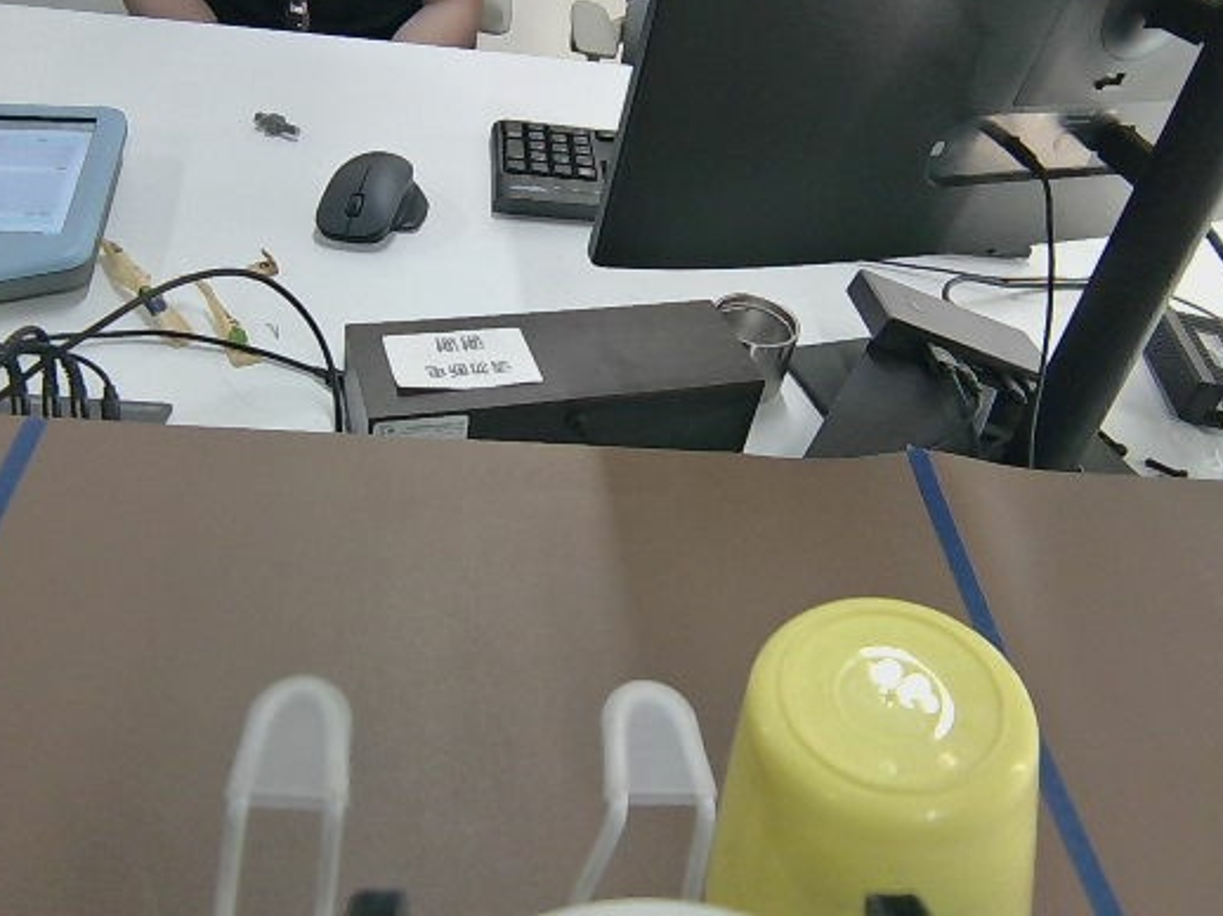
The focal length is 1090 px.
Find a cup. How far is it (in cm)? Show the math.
Location: (766, 326)
Opposite edges: (747, 293), (786, 377)
Apparent size = √((786 − 747)² + (377 − 293)²) = 93 px
Physical size ≈ 6.0 cm
Distance from the camera = focal length × physical size / apparent size = 1090 × 6.0 / 93 = 70.3 cm
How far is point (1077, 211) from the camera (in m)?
0.643
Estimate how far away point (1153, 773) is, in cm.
40.0
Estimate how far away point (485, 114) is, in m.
0.985
